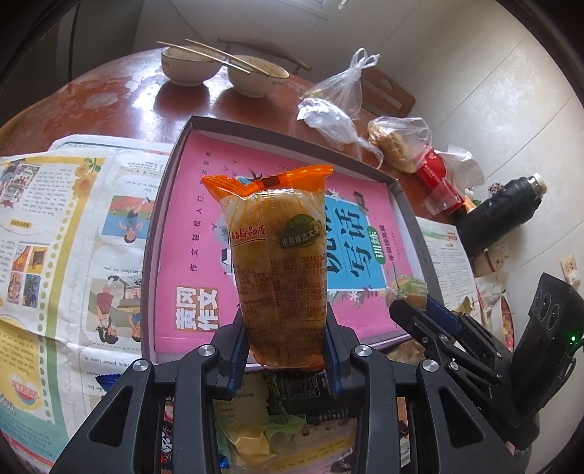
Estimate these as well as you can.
- camera range to the surface at [145, 223] (centimetres): 16.1
- camera range to the surface at [261, 233] (centimetres): 8.3
- shallow grey box pixel: [166, 190]
